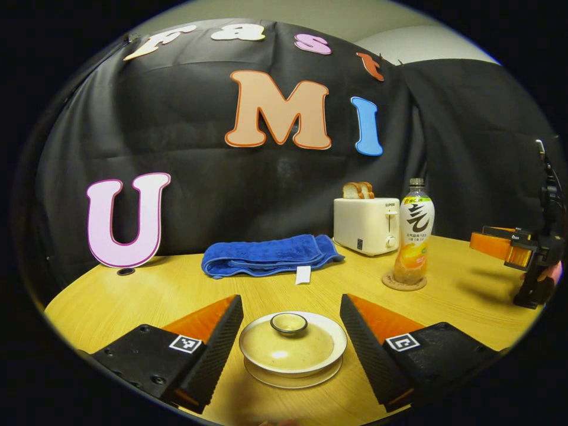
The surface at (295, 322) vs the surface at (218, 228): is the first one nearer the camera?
Yes
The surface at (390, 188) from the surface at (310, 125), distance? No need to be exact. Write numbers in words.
Forty-one centimetres
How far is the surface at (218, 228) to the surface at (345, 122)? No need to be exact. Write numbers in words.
Fifty-seven centimetres
